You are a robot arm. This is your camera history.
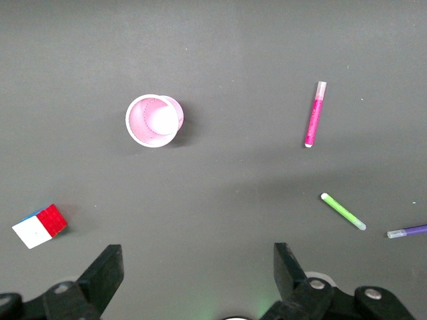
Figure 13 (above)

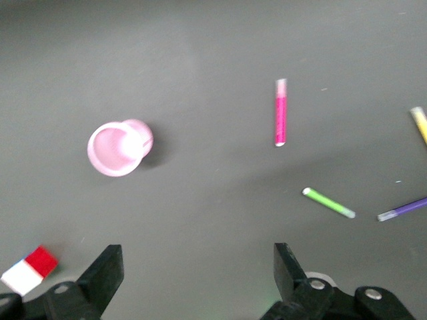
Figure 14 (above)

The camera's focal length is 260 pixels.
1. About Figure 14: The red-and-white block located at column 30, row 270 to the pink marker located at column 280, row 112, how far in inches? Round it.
The distance separating the red-and-white block located at column 30, row 270 and the pink marker located at column 280, row 112 is roughly 24in.
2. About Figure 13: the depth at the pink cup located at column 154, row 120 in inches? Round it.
The pink cup located at column 154, row 120 sits 21in from the camera.
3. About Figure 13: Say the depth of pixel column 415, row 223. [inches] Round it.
The estimated depth of pixel column 415, row 223 from the camera is 23in.
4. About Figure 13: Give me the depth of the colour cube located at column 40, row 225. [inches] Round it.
Seen from the camera, the colour cube located at column 40, row 225 lies at a depth of 21in.
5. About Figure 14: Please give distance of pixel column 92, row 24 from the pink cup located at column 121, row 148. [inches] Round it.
The direct distance between pixel column 92, row 24 and the pink cup located at column 121, row 148 works out to 9in.
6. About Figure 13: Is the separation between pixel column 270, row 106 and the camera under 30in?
Yes
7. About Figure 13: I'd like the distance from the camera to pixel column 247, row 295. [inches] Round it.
From the look of it, pixel column 247, row 295 is 26in from the camera.
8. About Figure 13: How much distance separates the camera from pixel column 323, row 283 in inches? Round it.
The camera sees pixel column 323, row 283 at a depth of 4in.
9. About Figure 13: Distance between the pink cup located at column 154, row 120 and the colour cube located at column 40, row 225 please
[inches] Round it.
Measured in 3D, the distance from the pink cup located at column 154, row 120 to the colour cube located at column 40, row 225 is 13in.
